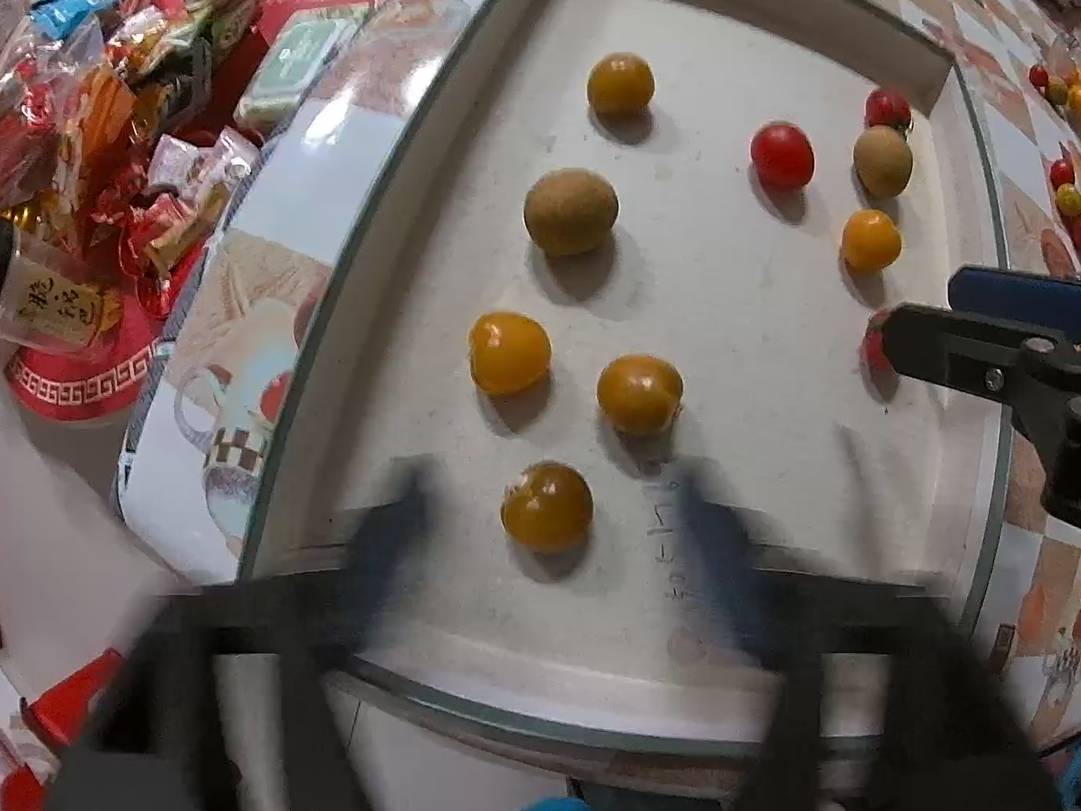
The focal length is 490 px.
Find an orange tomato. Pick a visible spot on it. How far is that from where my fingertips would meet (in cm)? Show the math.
Where the fingertips would meet: pixel (550, 465), depth ≈ 13.1 cm
Orange tomato: pixel (546, 503), depth ≈ 11.0 cm
Forward = object depth - fingertip depth = 11.0 - 13.1 = -2.1 cm
Right of the fingertips ≈ -0.1 cm
Down from the fingertips ≈ 0.4 cm
Total distance = √(forward² + right² + down²) = √((-2.1)² + (-0.1)² + 0.4²) = 2.1 cm
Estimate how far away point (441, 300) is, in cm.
14.2
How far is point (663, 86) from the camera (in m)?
0.166
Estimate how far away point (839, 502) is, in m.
0.130
